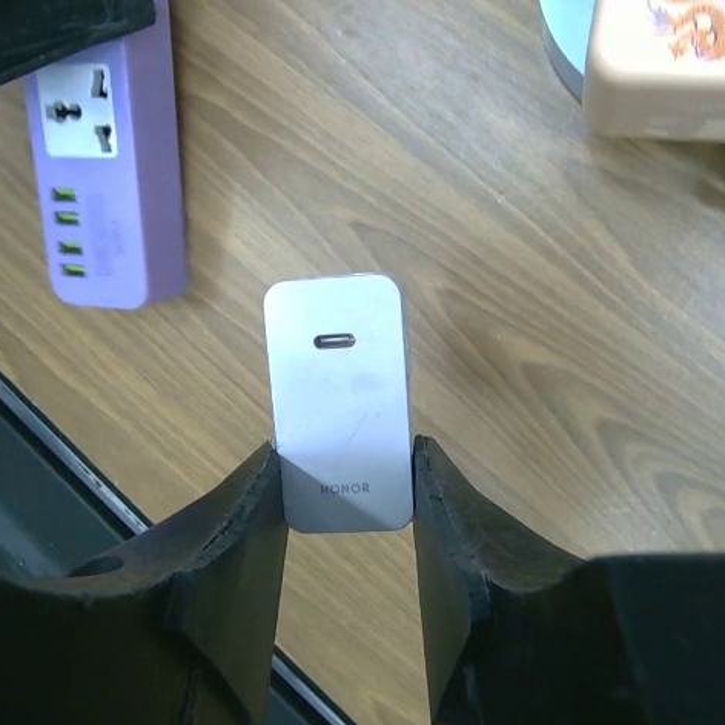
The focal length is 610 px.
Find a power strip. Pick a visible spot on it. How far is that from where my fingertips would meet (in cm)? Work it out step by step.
Where the fingertips would meet: pixel (351, 452), depth: about 14.9 cm
Power strip: pixel (102, 106), depth: about 23.2 cm
Forward = object depth - fingertip depth = 23.2 - 14.9 = 8.3 cm
Right of the fingertips: about -9.9 cm
Down from the fingertips: about -12.2 cm
Straight-line distance = sqrt(forward^2 + right^2 + down^2) = sqrt(8.3^2 + (-9.9)^2 + (-12.2)^2) = 17.8 cm
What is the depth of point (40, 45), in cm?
20.4
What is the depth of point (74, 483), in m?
0.324
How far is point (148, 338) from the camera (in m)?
0.292
